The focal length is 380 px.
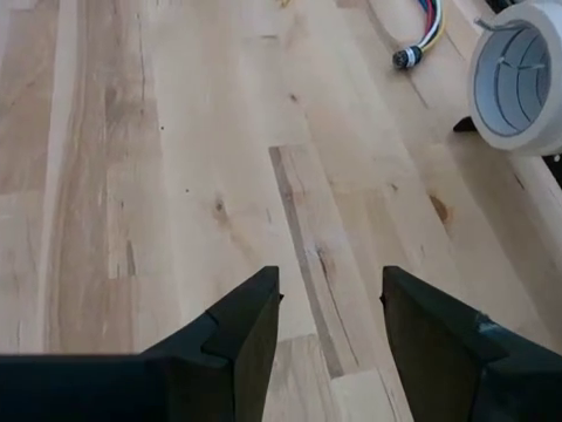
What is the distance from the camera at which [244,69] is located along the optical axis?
0.387 m

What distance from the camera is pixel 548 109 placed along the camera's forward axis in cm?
24.0

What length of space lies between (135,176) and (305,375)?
0.656 feet

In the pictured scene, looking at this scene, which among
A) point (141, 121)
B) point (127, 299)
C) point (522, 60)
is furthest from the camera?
point (141, 121)

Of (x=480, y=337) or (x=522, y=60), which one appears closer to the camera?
(x=480, y=337)

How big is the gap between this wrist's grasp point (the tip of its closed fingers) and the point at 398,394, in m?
0.183

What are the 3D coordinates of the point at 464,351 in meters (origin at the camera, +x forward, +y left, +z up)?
(0.062, -0.031, -0.024)

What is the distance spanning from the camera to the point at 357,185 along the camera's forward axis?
12.94 inches

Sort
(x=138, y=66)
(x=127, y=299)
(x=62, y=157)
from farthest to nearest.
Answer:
(x=138, y=66) → (x=62, y=157) → (x=127, y=299)

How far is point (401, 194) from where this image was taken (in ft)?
1.081

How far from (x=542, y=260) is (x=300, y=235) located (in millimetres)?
208

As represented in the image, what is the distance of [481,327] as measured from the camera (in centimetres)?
6.7

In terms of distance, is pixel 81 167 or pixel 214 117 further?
pixel 214 117

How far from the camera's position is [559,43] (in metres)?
0.224

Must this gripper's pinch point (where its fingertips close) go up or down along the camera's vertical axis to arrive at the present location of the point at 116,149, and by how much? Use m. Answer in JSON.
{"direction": "up", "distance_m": 0.070}

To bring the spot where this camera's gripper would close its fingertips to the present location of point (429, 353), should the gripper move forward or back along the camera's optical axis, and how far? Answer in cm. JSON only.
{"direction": "back", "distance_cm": 3.3}

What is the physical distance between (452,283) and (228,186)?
0.194m

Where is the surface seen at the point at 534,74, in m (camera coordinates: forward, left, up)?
(0.282, -0.195, 0.105)

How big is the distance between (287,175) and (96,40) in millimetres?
243

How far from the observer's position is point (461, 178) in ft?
1.136

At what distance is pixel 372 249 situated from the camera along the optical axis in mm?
299

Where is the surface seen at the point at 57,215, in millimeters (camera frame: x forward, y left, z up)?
(286, 165, -3)

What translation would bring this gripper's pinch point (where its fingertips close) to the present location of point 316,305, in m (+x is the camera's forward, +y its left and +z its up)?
(0.163, -0.011, -0.049)

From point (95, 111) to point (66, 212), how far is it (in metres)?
0.102

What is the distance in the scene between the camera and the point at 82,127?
0.328m

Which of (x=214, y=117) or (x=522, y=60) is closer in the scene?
(x=522, y=60)

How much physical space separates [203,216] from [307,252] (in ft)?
0.281
